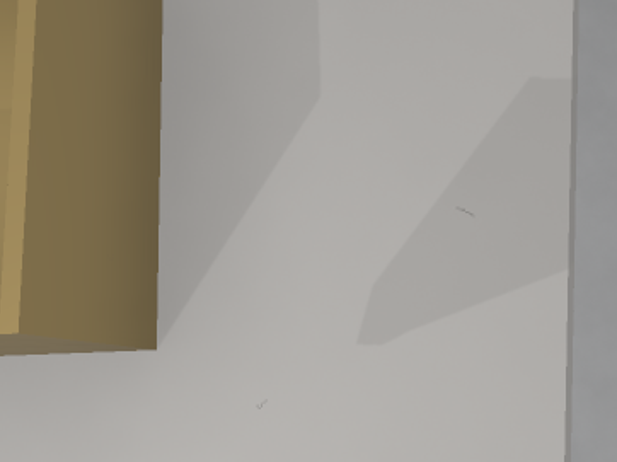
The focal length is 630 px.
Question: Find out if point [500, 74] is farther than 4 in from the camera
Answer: yes

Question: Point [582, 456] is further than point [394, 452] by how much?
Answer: 22.3 in

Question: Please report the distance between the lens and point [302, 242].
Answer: 6.0 in

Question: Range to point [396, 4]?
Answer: 6.5 in

